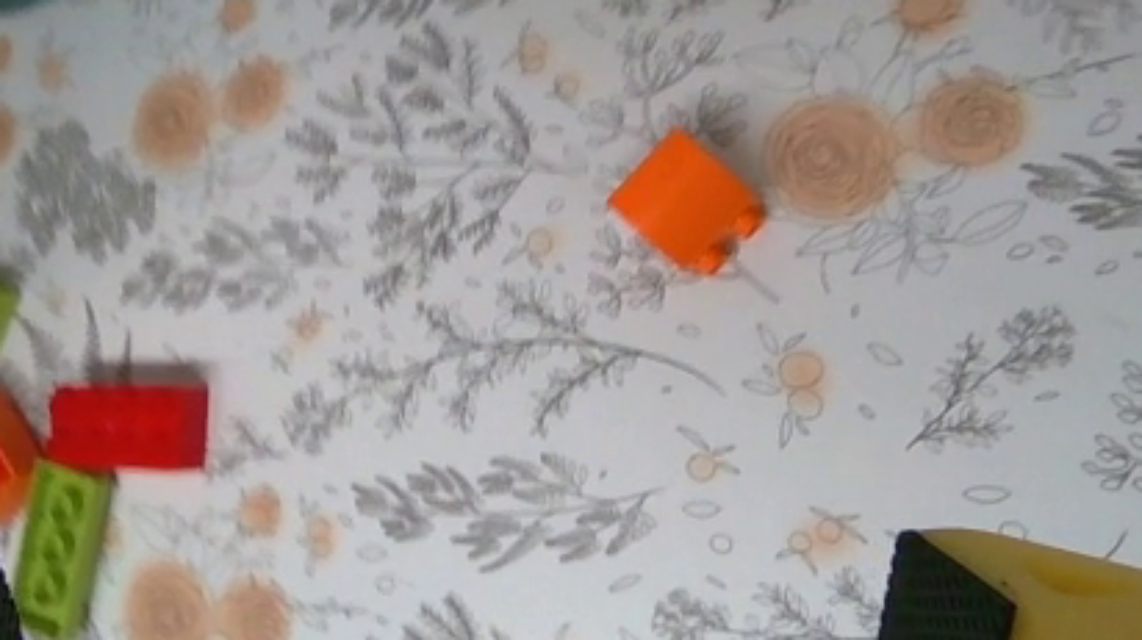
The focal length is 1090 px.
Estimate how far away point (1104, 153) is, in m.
0.299
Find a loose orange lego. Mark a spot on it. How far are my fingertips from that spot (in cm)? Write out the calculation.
Where the fingertips would meet: pixel (451, 585), depth ≈ 9.3 cm
Loose orange lego: pixel (686, 198), depth ≈ 32.3 cm
Ahead = object depth − fingertip depth = 32.3 − 9.3 = 23.0 cm
Right of the fingertips ≈ 7.3 cm
Down from the fingertips ≈ -2.8 cm
Distance = √(ahead² + right² + down²) = √(23.0² + 7.3² + (-2.8)²) = 24.3 cm
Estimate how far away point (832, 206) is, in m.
0.329
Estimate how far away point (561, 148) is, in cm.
37.2
